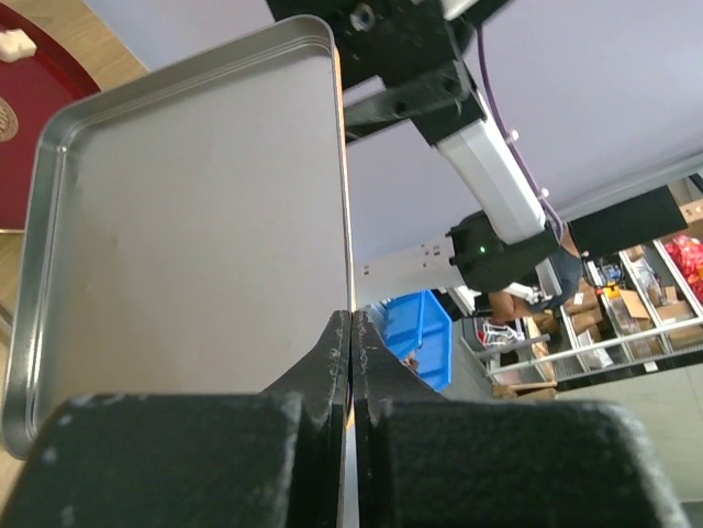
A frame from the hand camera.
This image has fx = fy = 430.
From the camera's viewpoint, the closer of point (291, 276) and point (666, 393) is point (291, 276).
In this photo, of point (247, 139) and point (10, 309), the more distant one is point (10, 309).
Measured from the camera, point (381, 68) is 285 millimetres away.
